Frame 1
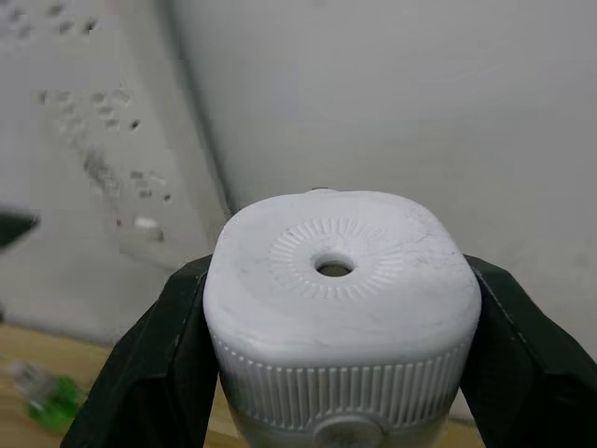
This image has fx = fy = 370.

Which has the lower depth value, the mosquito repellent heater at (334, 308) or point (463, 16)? The mosquito repellent heater at (334, 308)
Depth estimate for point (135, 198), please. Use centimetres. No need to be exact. 22 cm
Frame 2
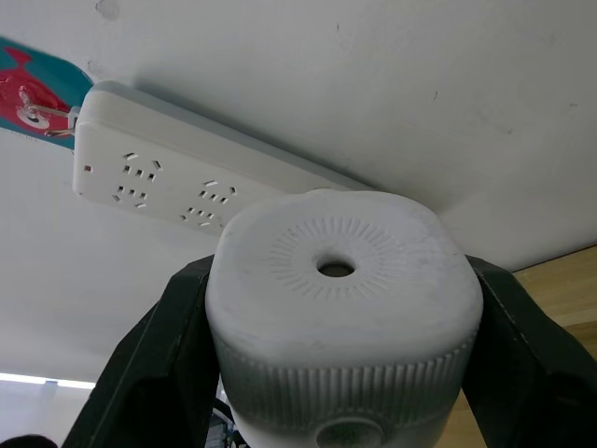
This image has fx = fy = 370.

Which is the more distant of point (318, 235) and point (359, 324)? Point (318, 235)
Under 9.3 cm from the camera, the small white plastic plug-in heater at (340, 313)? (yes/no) Yes
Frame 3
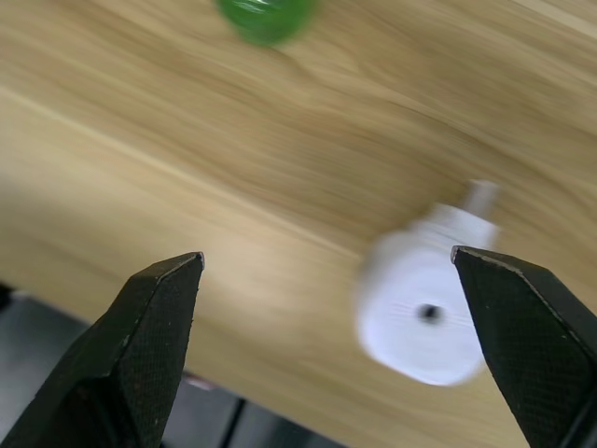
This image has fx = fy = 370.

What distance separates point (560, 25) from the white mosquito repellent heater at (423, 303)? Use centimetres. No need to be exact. 14 cm
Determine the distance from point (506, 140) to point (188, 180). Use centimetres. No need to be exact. 16 cm
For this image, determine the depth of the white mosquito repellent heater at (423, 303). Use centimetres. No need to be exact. 14 cm
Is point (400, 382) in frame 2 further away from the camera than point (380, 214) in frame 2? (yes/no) No
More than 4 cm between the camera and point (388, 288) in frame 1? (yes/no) Yes
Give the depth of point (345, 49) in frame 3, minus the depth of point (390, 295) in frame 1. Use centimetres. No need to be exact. 10 cm
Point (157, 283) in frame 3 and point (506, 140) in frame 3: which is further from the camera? Point (506, 140) in frame 3
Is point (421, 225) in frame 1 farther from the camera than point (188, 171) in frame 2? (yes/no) No
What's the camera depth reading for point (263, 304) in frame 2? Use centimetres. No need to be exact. 7 cm
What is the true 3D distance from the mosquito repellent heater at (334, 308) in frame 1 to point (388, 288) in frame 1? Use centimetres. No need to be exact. 1 cm
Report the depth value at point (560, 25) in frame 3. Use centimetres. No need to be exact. 16 cm
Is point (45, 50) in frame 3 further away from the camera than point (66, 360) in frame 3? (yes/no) Yes
